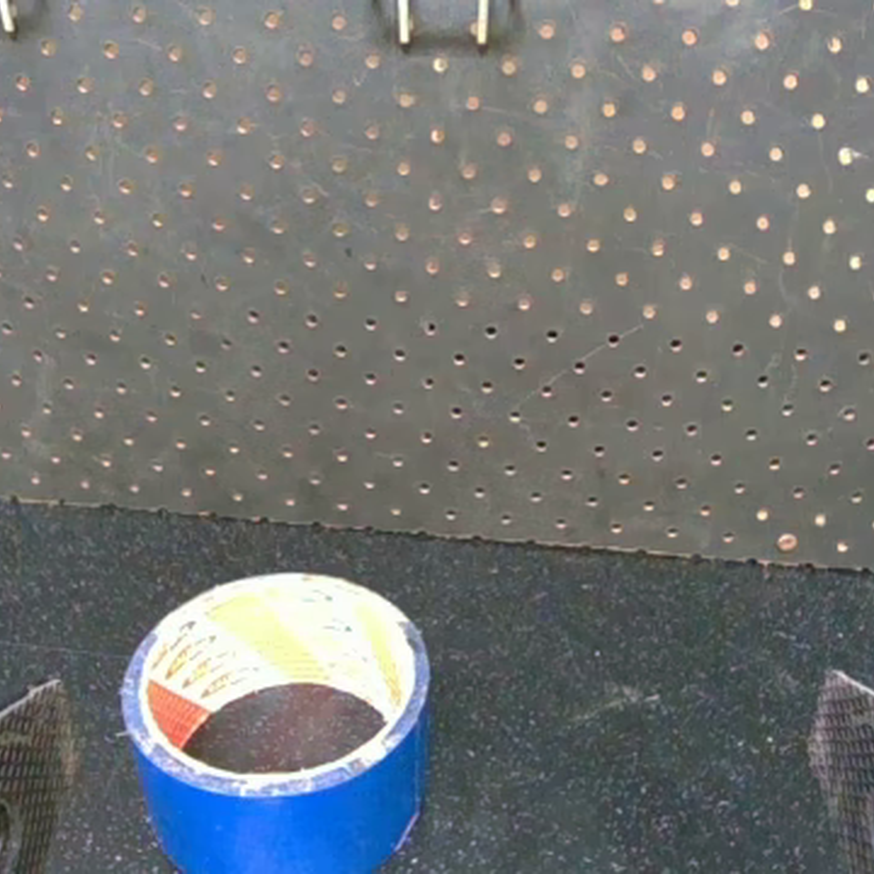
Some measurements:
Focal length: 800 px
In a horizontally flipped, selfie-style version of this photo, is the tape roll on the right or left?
right
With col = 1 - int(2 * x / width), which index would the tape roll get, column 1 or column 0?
column 1
